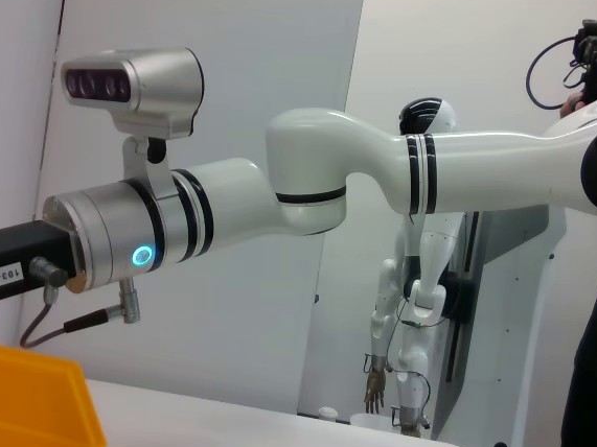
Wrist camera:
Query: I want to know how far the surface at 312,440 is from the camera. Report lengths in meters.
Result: Estimated at 0.747 m.
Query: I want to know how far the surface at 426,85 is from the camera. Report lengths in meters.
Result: Estimated at 2.719 m.
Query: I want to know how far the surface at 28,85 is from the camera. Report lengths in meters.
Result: Estimated at 0.806 m.
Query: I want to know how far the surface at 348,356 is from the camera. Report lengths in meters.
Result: Estimated at 2.772 m.
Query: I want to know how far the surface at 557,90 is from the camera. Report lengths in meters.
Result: Estimated at 2.647 m.
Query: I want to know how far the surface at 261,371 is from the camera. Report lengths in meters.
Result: Estimated at 0.863 m.
